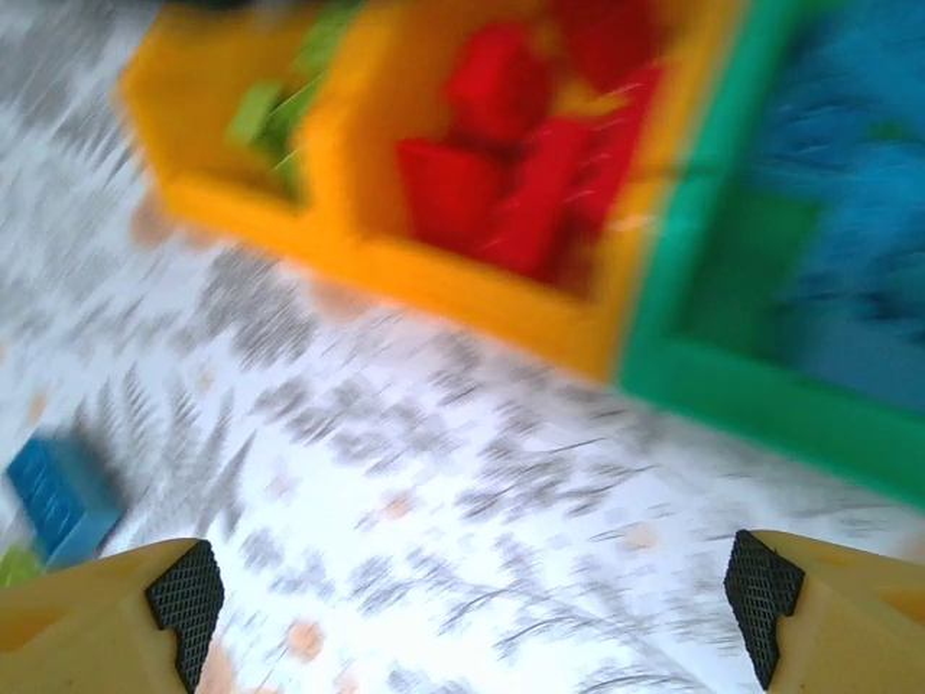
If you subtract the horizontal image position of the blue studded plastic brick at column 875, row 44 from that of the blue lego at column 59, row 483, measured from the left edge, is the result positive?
no

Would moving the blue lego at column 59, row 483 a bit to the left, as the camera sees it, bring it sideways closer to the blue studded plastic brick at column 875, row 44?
no

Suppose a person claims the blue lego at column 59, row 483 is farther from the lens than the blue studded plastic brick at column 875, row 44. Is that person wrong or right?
right

